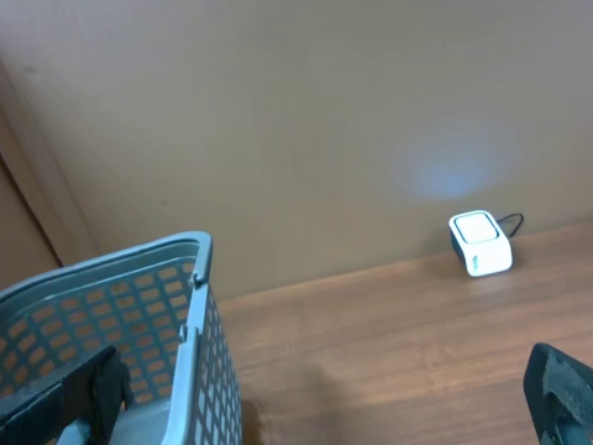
What depth would a depth sensor at the camera report for the spot at x=404, y=177 (centimeters)? -> roughly 84.2 centimetres
What depth would a depth sensor at the camera report for the spot at x=72, y=115 (centimeters)? -> roughly 82.1 centimetres
What depth would a depth sensor at the camera report for the spot at x=477, y=181 (centimeters)? -> roughly 83.7 centimetres
What depth would a depth sensor at the camera report for the spot at x=487, y=229 (centimeters)? -> roughly 77.6 centimetres
What depth would a depth sensor at the camera report for the spot at x=261, y=373 (centimeters)? -> roughly 68.9 centimetres
What depth would a depth sensor at the camera report for the spot at x=151, y=291 (centimeters)? -> roughly 58.8 centimetres
Looking at this photo, what's the depth of the spot at x=5, y=256 (centimeters)? -> roughly 70.0 centimetres
